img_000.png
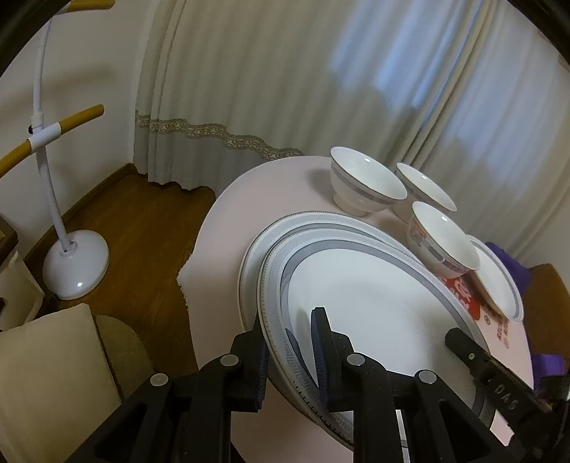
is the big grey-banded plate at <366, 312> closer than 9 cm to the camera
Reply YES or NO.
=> NO
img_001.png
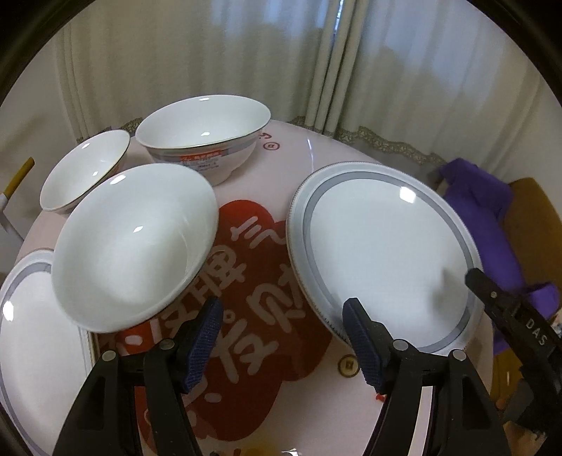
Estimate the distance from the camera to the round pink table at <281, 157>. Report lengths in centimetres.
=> ~26.0 cm
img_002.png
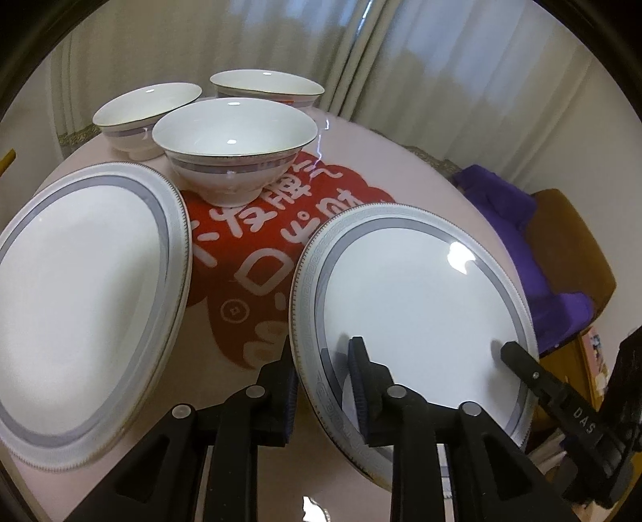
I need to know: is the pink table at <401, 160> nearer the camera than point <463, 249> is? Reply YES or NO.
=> NO
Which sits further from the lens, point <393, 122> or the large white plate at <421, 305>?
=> point <393, 122>
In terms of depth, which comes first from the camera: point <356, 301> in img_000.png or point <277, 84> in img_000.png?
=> point <356, 301> in img_000.png
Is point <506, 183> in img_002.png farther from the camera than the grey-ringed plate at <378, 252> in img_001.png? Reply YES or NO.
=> YES
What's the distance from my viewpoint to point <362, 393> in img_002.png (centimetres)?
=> ~7.5 cm
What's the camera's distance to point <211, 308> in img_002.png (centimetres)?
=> ~12.4 cm
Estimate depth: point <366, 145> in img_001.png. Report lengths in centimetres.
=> ~86.6 cm
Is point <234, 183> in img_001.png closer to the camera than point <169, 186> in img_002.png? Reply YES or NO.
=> NO
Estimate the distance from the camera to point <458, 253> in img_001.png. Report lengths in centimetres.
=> ~17.3 cm
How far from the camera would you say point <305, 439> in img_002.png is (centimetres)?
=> ~10.4 cm
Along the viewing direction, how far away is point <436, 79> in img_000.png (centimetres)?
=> ~67.1 cm
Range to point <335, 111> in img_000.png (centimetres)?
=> ~87.1 cm
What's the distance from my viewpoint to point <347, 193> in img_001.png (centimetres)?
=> ~20.2 cm
